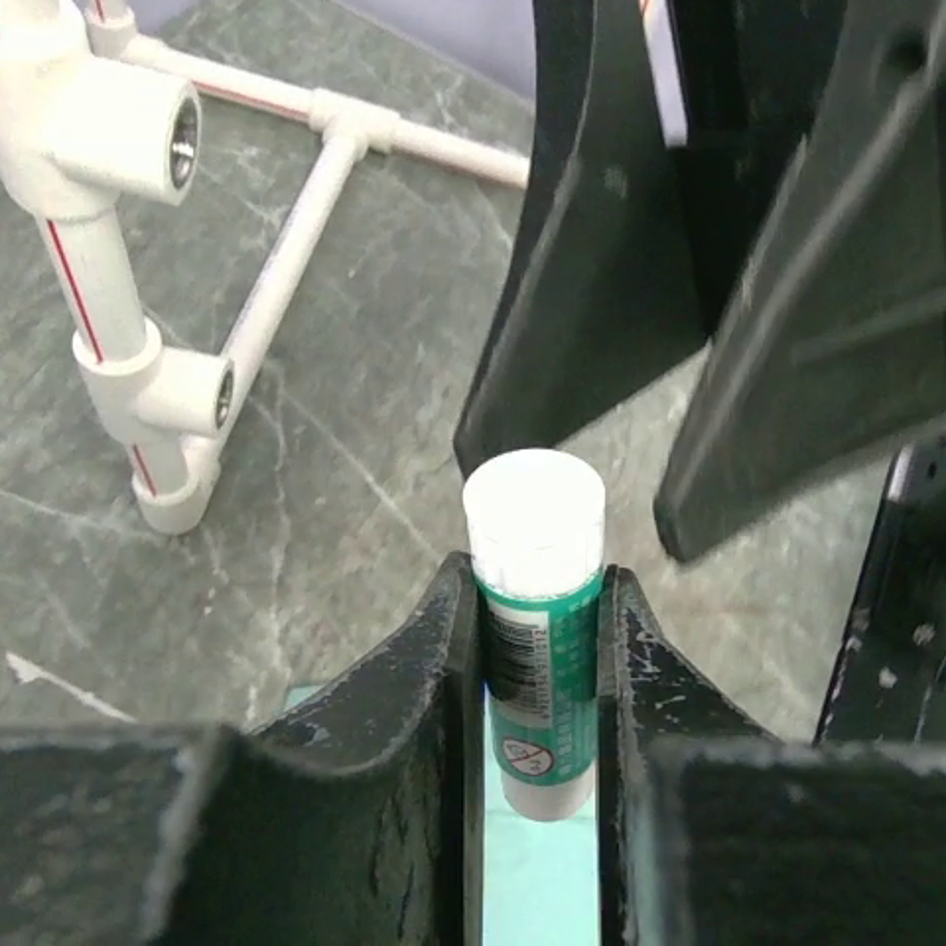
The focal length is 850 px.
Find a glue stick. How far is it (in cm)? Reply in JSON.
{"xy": [537, 487], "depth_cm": 11.7}
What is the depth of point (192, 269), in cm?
59.6
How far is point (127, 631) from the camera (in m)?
0.467
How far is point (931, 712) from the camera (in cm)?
57.2
